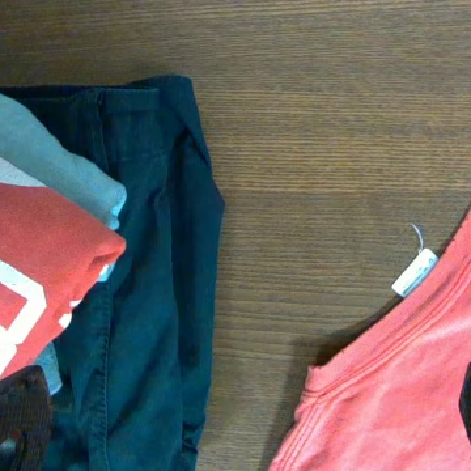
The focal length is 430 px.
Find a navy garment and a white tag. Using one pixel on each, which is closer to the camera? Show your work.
Navy garment: at (134, 344), depth ≈ 23.2 cm
White tag: at (421, 266), depth ≈ 26.2 cm
Comparison: 23.2 < 26.2
Closer to the camera: navy garment
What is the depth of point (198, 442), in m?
0.25
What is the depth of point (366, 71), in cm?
27.6
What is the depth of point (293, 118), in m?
0.28
